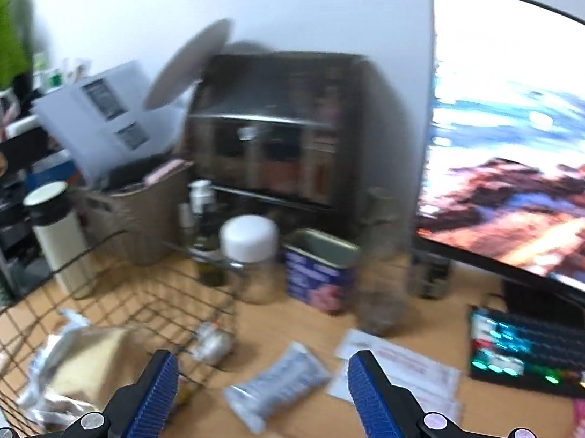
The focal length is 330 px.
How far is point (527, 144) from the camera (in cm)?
23.8
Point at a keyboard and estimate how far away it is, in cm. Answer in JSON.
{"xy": [523, 351], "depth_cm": 31.1}
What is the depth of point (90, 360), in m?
0.307
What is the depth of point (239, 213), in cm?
50.8
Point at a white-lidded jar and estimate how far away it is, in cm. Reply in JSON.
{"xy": [249, 238], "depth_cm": 40.0}
